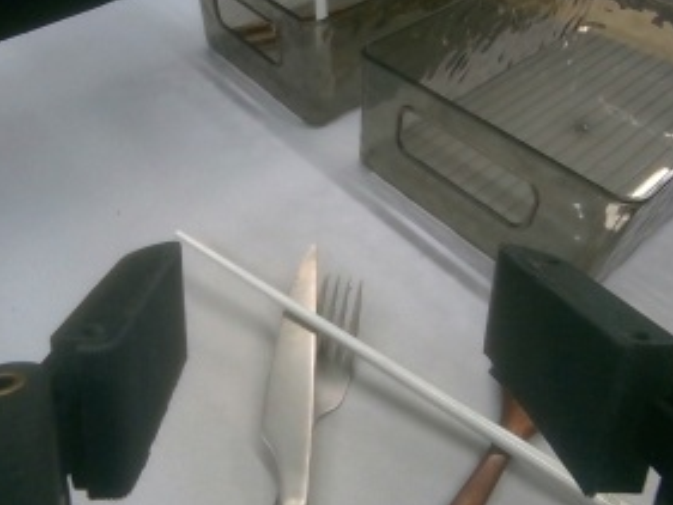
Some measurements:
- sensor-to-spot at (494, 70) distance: 37.9cm.
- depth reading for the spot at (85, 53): 41.6cm.
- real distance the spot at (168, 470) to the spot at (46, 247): 15.5cm.
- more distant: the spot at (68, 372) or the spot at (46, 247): The spot at (46, 247).
